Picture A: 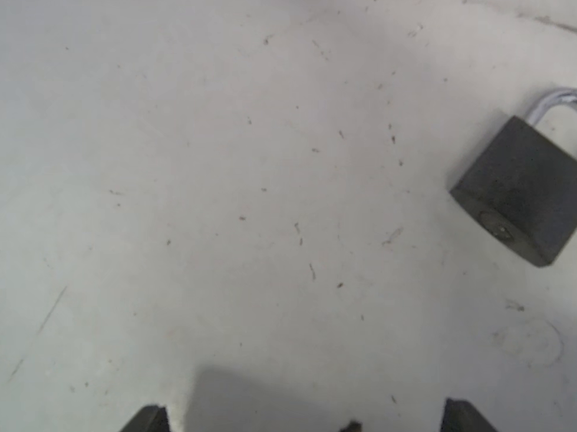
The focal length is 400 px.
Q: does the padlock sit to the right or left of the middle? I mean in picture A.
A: right
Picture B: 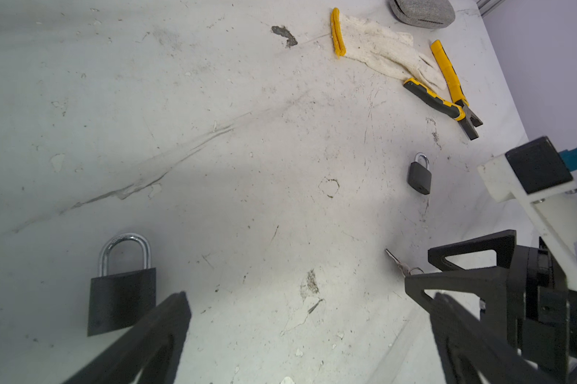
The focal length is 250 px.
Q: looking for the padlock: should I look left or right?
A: left
